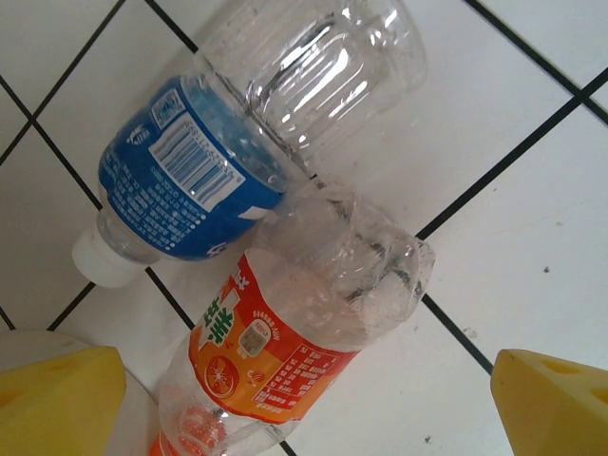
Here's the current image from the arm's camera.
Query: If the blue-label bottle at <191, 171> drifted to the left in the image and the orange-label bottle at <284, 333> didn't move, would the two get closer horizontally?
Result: no
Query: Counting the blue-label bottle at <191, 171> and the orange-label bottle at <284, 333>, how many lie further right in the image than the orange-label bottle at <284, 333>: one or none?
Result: none
